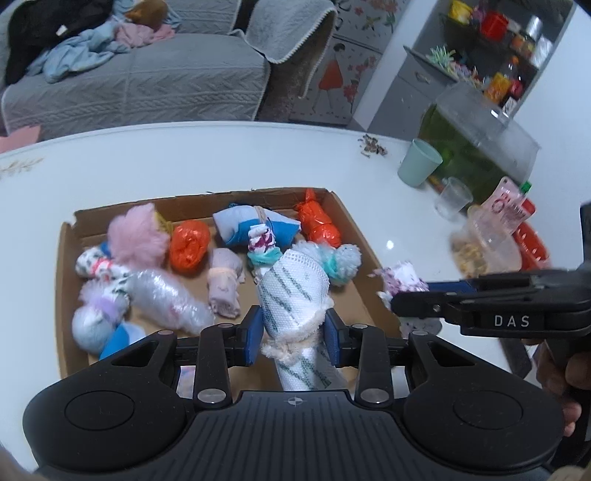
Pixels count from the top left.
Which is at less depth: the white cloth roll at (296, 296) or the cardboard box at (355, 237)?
The white cloth roll
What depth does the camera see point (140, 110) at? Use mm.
~691mm
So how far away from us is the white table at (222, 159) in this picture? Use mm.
~343mm
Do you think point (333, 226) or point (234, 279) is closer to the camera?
Point (234, 279)
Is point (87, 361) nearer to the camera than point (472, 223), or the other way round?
Point (87, 361)
